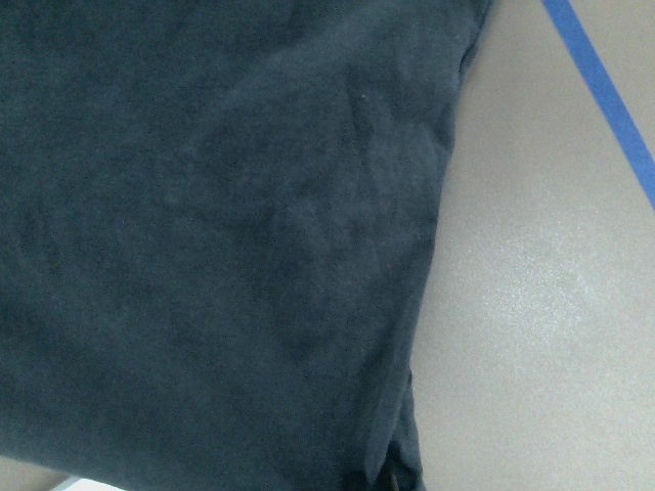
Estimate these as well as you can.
Prompt: what depth is point (x=159, y=121) at
Response: 0.204 m

Prompt: Distance, point (x=122, y=452) to point (x=430, y=65)?
Response: 0.212 m

Prompt: For this image, determine the depth of point (x=122, y=452).
Response: 0.205 m

Prompt: How far away from the viewer does point (x=577, y=49) sit?
Response: 0.203 m

Prompt: What's the depth of point (x=333, y=326) in this frame?
Response: 0.204 m

Prompt: Could you work out the distance between point (x=577, y=49) and point (x=159, y=121)?
Response: 0.183 m

